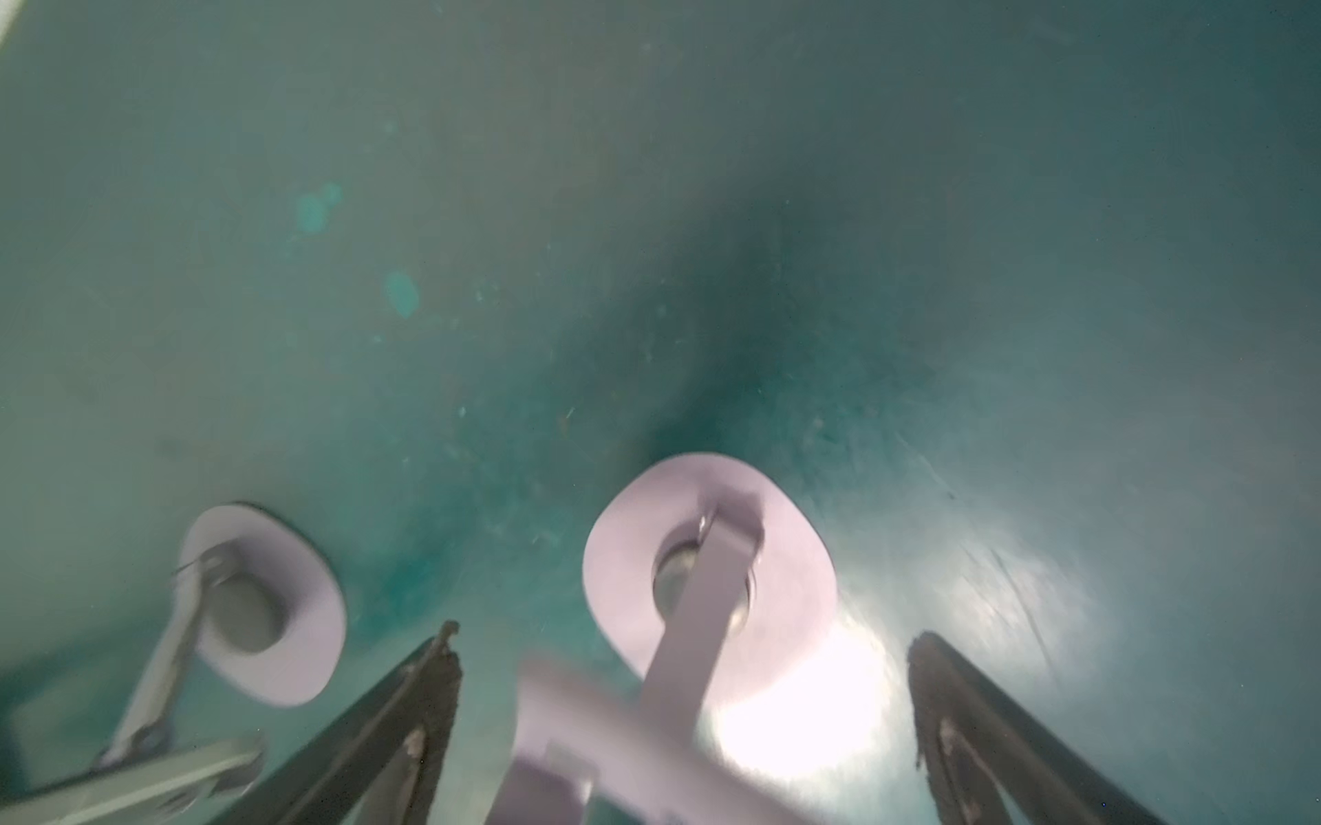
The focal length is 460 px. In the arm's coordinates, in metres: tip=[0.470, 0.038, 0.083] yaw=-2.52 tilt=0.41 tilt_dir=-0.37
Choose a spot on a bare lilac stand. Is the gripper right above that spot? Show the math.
Bare lilac stand: at (707, 564)
Where the gripper would land: (713, 556)
Gap right in the picture ≈ -0.002 m
Gap up in the picture ≈ -0.002 m
Picture right, in the arm's axes = (cos(yaw), sin(yaw)) = (cos(-2.52), sin(-2.52)) = (-0.813, -0.582)
Picture up, in the arm's axes = (-sin(yaw), cos(yaw)) = (0.582, -0.813)
Move = gap right × picture right + gap up × picture up = -0.002 × (-0.813, -0.582) + (-0.002) × (0.582, -0.813) = (0.000, 0.003) m
Target = tip + move = (0.470, 0.038) + (0.000, 0.003) = (0.470, 0.041) m
Length of the move = √(0.000² + 0.003²) = 0.003 m
Lined up (within 0.02 m)? 0.003 < 0.02, so yes
